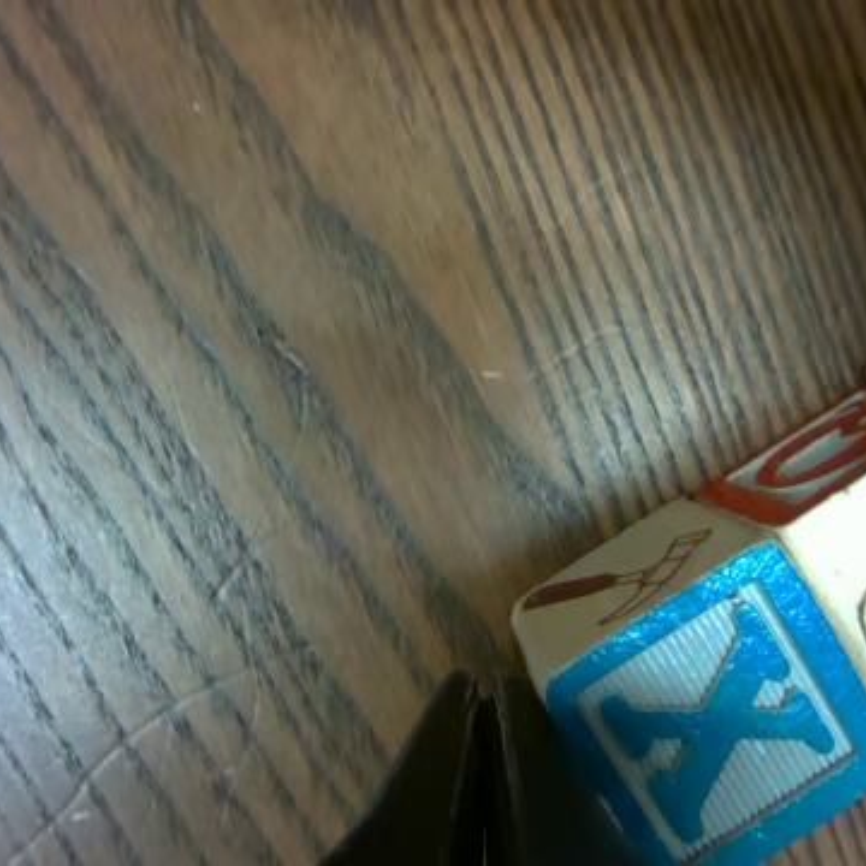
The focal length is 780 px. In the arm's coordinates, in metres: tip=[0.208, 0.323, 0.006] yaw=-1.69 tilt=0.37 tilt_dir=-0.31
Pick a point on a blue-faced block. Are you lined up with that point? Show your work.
Blue-faced block: pixel (715, 713)
Going straight down, the gripper lands at: (472, 668)
Offset right in the picture: about 0.023 m
Offset up in the picture: about 0.006 m, after correcting for the viewing angle (in raw pixels, the point is below the landing spot)
Picture right, in the arm's axes = (cos(yaw), sin(yaw)) = (cos(-1.69), sin(-1.69)) = (-0.119, -0.993)
Picture up, in the arm's axes = (-sin(yaw), cos(yaw)) = (0.993, -0.119)
Move = offset right * picture right + offset up * picture up = 0.023 * (-0.119, -0.993) + 0.006 * (0.993, -0.119) = (0.003, -0.024) m
Target = tip + move = (0.208, 0.323) + (0.003, -0.024) = (0.211, 0.299) m
Distance to move = sqrt(0.003^2 + (-0.024)^2) = 0.024 m
Lined up (within 0.02 m)? 0.024 >= 0.02, so no
